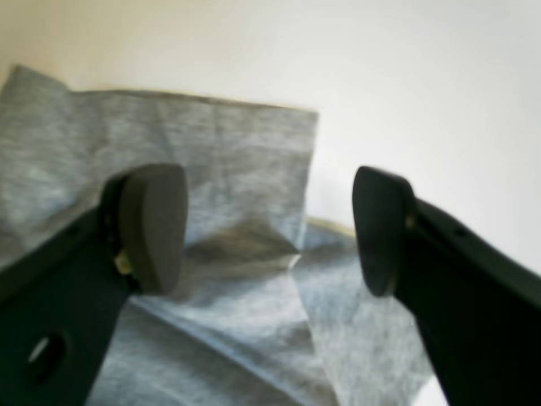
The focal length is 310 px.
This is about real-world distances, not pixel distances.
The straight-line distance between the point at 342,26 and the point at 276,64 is 2 inches.
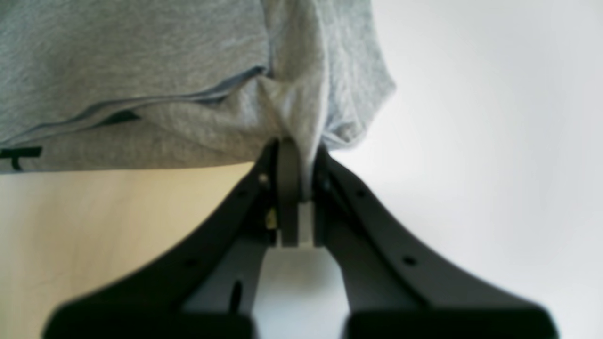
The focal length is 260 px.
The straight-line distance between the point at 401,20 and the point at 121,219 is 6 inches.
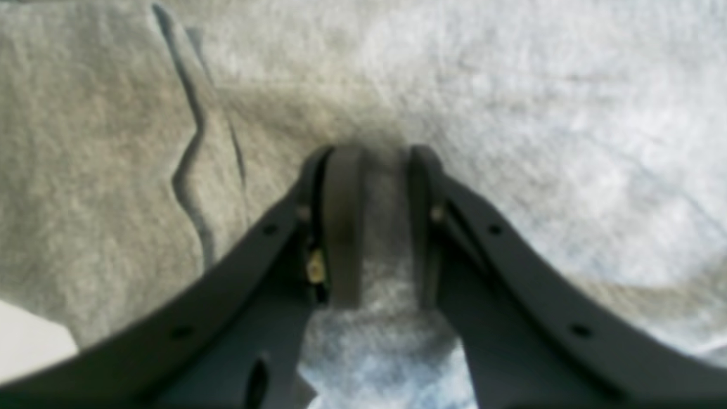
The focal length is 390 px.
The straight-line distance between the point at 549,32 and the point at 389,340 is 4 inches.
